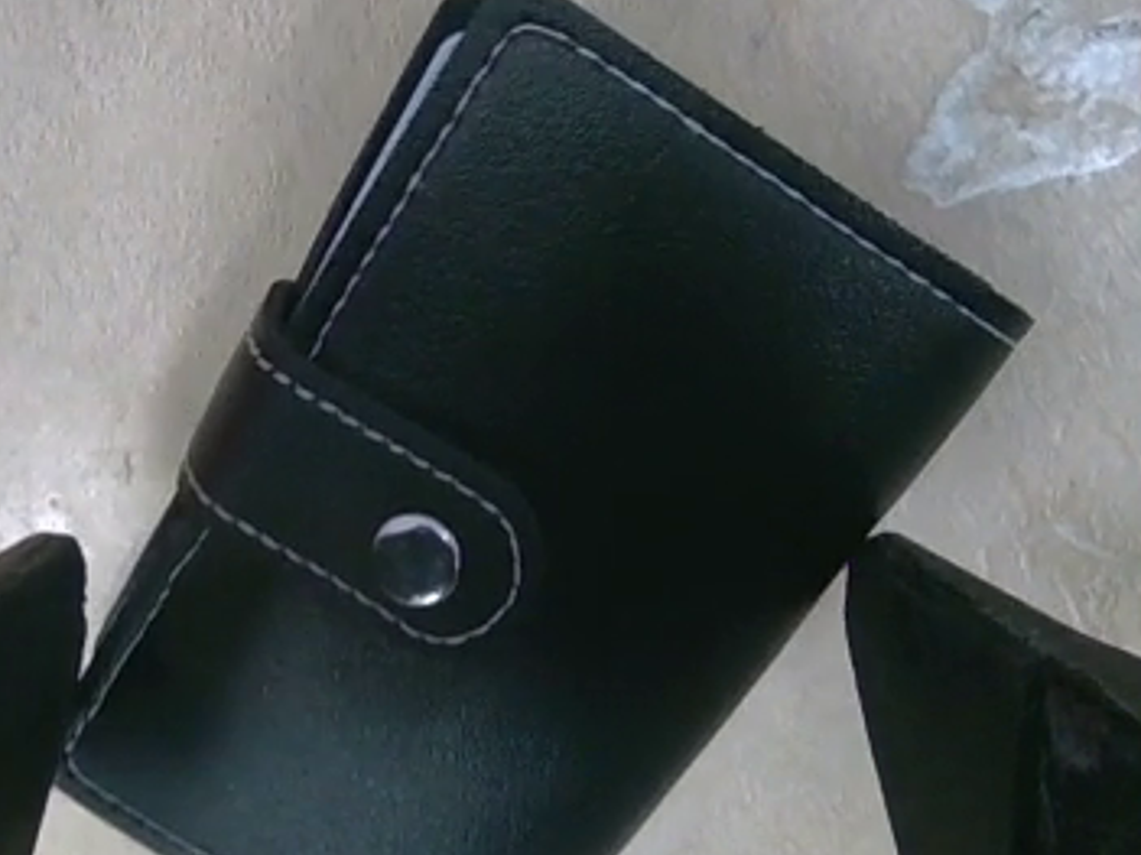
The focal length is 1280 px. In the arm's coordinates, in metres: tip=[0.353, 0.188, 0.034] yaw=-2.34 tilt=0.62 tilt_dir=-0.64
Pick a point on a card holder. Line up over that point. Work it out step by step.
Card holder: pixel (590, 388)
Spot straight below the gripper: (466, 565)
Gap right in the image ≈ 0.014 m
Gap up in the image ≈ 0.025 m
Image right, in the arm's axes = (cos(yaw), sin(yaw)) = (cos(-2.34), sin(-2.34)) = (-0.696, -0.718)
Image up, in the arm's axes = (-sin(yaw), cos(yaw)) = (0.718, -0.696)
Move = gap right × image right + gap up × image up = 0.014 × (-0.696, -0.718) + 0.025 × (0.718, -0.696) = (0.008, -0.027) m
New position = tip + move = (0.353, 0.188) + (0.008, -0.027) = (0.361, 0.161) m
Distance to move = √(0.008² + (-0.027)²) = 0.028 m
Lined up before the move (within 0.02 m)? 0.028 ≥ 0.02, so no
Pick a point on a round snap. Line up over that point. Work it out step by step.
Round snap: pixel (414, 551)
Spot straight below the gripper: (466, 565)
Gap right in the image ≈ -0.004 m
Gap up in the image ≈ 0.009 m
Image right, in the arm's axes = (cos(yaw), sin(yaw)) = (cos(-2.34), sin(-2.34)) = (-0.696, -0.718)
Image up, in the arm's axes = (-sin(yaw), cos(yaw)) = (0.718, -0.696)
Move = gap right × image right + gap up × image up = -0.004 × (-0.696, -0.718) + 0.009 × (0.718, -0.696) = (0.009, -0.003) m
New position = tip + move = (0.353, 0.188) + (0.009, -0.003) = (0.362, 0.185) m
Distance to move = √(0.009² + (-0.003)²) = 0.009 m
Lined up before the move (within 0.02 m)? 0.009 < 0.02, so yes
